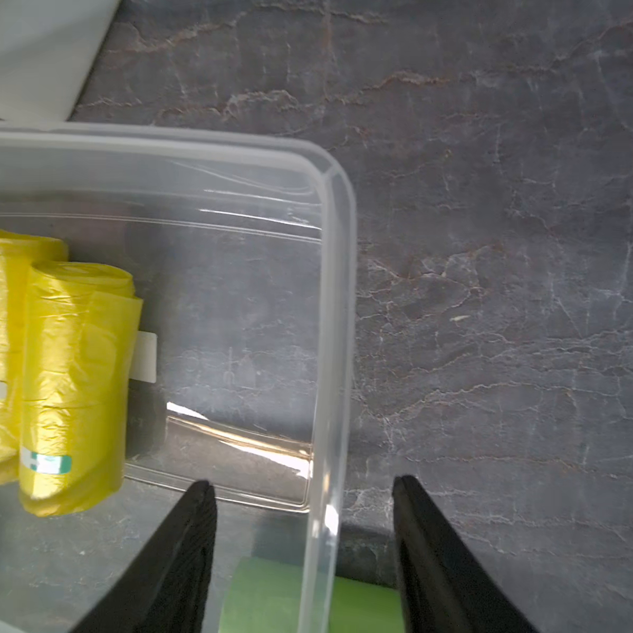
From the camera's view, a person staring at the yellow roll located at 85,306 hears 'look at the green roll located at 264,592'. Which way do they turn, right or left?
Right.
Which direction, right or left as seen in the image, should the yellow roll located at 85,306 be nudged to get it closer to the green roll located at 264,592?
Right.
